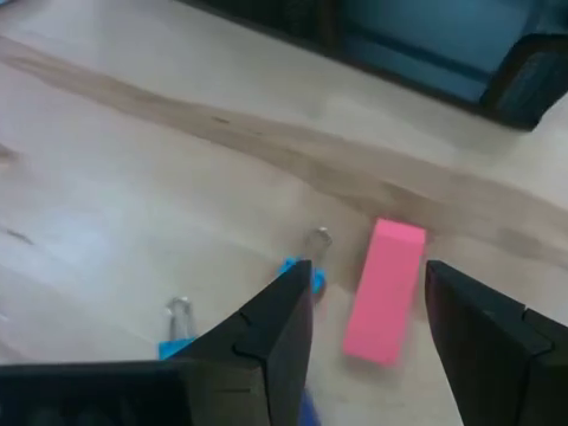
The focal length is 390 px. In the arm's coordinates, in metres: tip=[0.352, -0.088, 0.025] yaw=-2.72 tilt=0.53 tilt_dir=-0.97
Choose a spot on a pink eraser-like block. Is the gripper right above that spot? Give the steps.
Pink eraser-like block: at (379, 321)
Spot straight below the gripper: (380, 275)
Offset right in the picture ≈ -0.002 m
Offset up in the picture ≈ -0.016 m
Picture right, in the arm's axes = (cos(yaw), sin(yaw)) = (cos(-2.72), sin(-2.72)) = (-0.912, -0.409)
Picture up, in the arm's axes = (-sin(yaw), cos(yaw)) = (0.409, -0.912)
Move = offset right * picture right + offset up * picture up = -0.002 * (-0.912, -0.409) + (-0.016) * (0.409, -0.912) = (-0.005, 0.015) m
Goal = tip + move = (0.352, -0.088) + (-0.005, 0.015) = (0.347, -0.073) m
Distance to move = sqrt((-0.005)^2 + 0.015^2) = 0.016 m
Lined up (within 0.02 m)? 0.016 < 0.02, so yes
